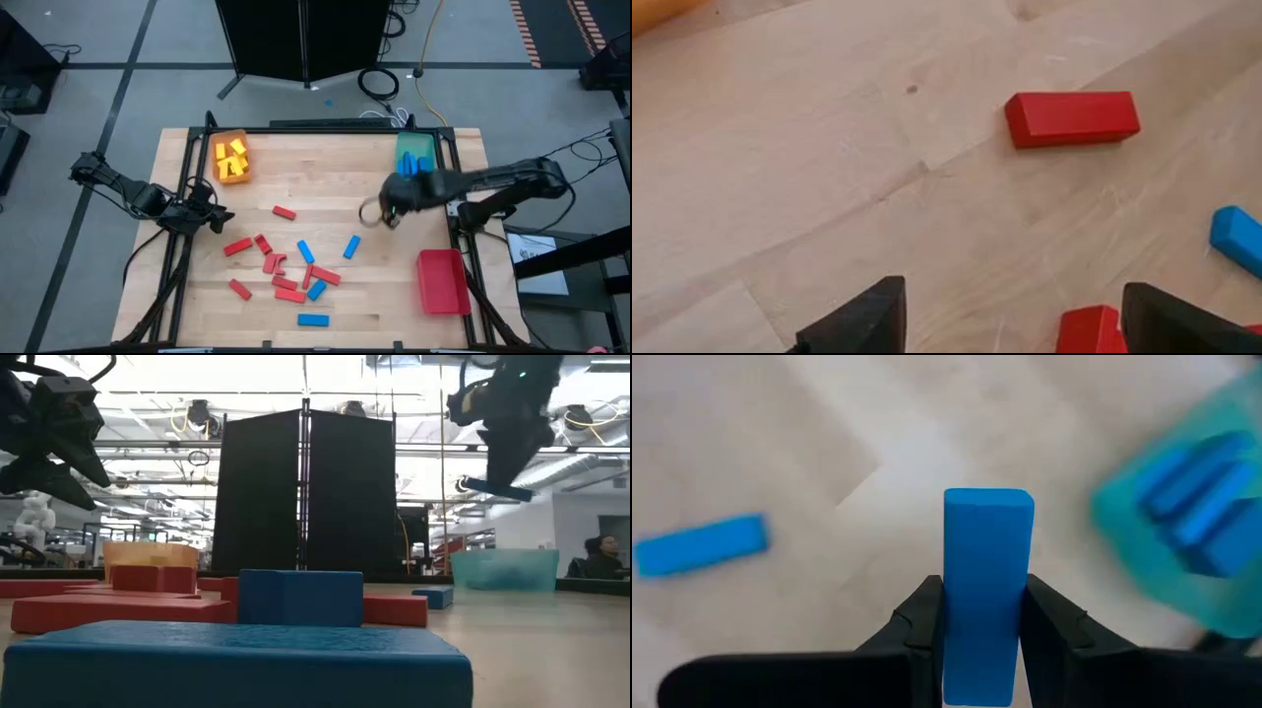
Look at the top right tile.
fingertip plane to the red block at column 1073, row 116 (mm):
174
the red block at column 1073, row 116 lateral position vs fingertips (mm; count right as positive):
+42
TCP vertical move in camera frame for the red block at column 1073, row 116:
up
